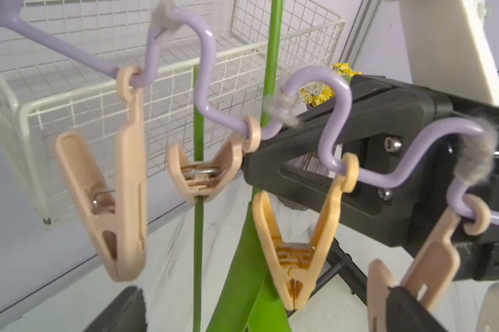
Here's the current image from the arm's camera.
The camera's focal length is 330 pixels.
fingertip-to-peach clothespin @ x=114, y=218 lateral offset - left: 0.052 m
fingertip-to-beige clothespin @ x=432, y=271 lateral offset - right: 0.060 m
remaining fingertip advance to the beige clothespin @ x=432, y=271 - 0.021 m
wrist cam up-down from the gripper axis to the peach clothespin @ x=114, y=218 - up: 0.012 m
